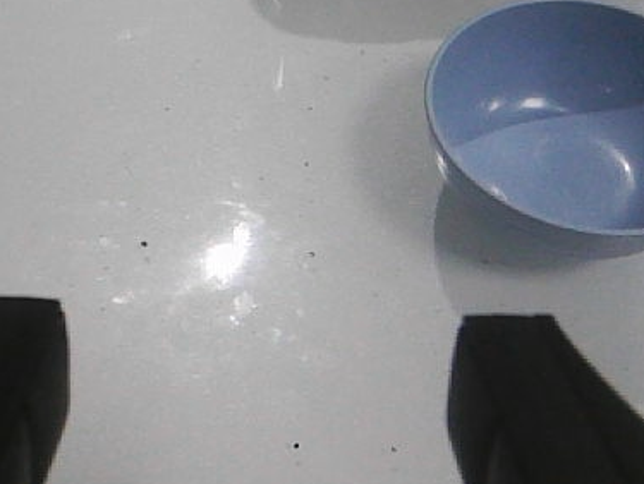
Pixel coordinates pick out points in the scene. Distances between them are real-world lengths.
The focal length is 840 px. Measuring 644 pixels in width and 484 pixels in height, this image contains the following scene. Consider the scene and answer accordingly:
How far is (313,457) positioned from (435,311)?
0.272 feet

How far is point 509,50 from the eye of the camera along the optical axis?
16.27 inches

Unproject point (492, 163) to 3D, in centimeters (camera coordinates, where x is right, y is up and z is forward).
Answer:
(8.2, 3.8, 41.5)

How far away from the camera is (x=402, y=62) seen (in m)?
0.453

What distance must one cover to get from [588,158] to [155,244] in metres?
0.212

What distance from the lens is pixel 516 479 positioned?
0.296ft

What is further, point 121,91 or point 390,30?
point 390,30

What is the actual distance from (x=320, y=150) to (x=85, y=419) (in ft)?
0.554

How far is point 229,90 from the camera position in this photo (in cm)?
44.0

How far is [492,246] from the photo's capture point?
393 mm

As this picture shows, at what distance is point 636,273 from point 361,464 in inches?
5.96

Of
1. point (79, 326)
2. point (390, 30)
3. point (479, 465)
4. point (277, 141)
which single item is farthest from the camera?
point (390, 30)

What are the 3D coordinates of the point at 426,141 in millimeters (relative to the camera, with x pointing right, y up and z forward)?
(53, 51, 426)

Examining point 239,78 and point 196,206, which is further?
point 239,78

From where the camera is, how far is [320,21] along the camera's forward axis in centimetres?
46.9

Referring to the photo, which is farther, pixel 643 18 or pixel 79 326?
pixel 643 18

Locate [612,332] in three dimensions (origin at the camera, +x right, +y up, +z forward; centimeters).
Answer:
(12.2, -3.7, 37.1)

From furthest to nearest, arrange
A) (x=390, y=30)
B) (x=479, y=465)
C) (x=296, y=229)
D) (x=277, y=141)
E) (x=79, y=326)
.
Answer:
1. (x=390, y=30)
2. (x=277, y=141)
3. (x=296, y=229)
4. (x=79, y=326)
5. (x=479, y=465)

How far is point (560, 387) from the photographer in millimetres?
101

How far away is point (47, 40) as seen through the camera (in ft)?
1.498

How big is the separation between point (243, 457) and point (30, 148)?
191mm

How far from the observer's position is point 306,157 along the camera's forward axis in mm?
418

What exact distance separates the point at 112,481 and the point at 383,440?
4.18 inches
